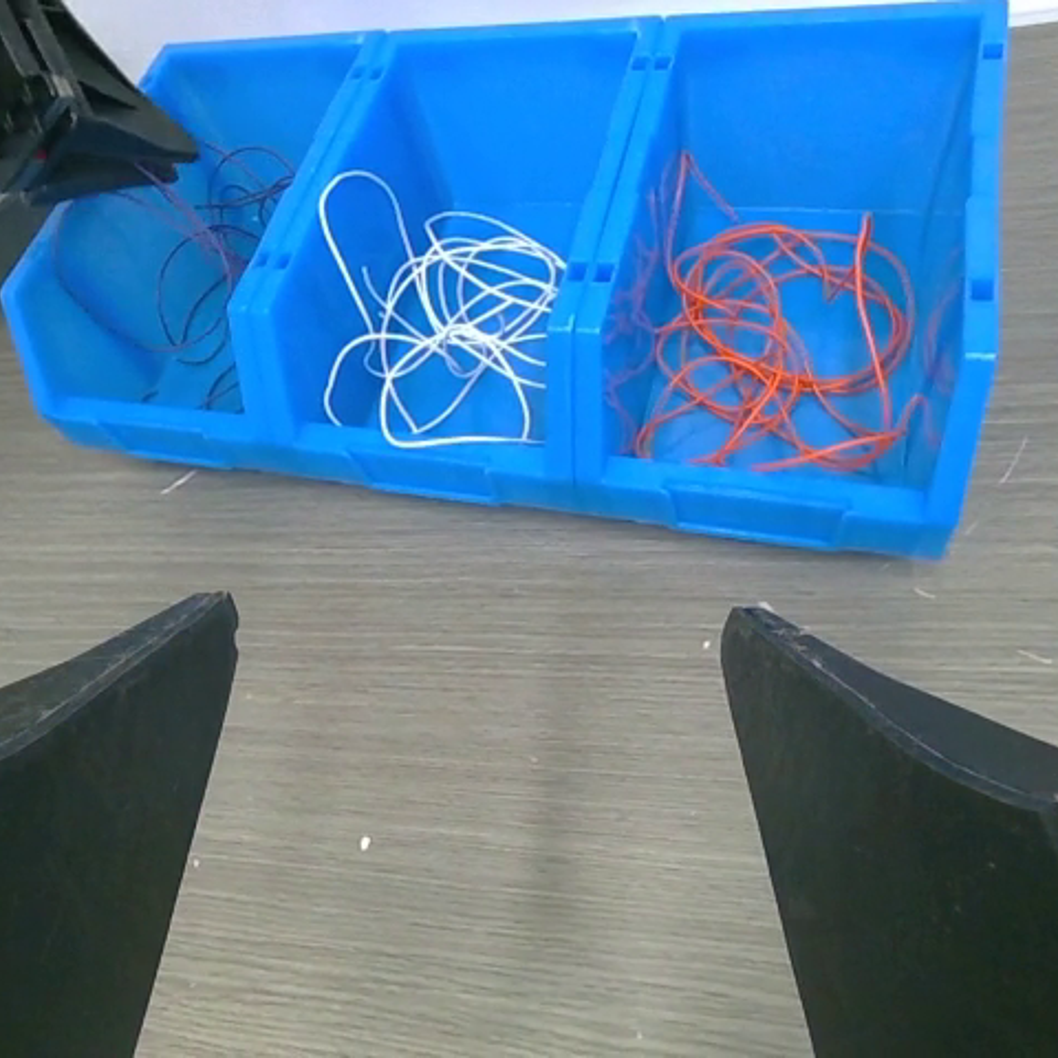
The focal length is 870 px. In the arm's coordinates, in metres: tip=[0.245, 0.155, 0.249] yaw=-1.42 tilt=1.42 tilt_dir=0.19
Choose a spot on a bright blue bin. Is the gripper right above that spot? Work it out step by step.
Bright blue bin: pixel (186, 428)
Spot straight below the gripper: (632, 866)
Gap right in the picture ~ -0.203 m
Gap up in the picture ~ 0.209 m
Picture right, in the arm's axes = (cos(yaw), sin(yaw)) = (cos(-1.42), sin(-1.42)) = (0.150, -0.989)
Picture up, in the arm's axes = (-sin(yaw), cos(yaw)) = (0.989, 0.150)
Move = gap right * picture right + gap up * picture up = -0.203 * (0.150, -0.989) + 0.209 * (0.989, 0.150) = (0.176, 0.232) m
Target = tip + move = (0.245, 0.155) + (0.176, 0.232) = (0.421, 0.387) m
Length of the move = sqrt(0.176**2 + 0.232**2) = 0.291 m
Lined up (within 0.02 m)? 0.291 >= 0.02, so no
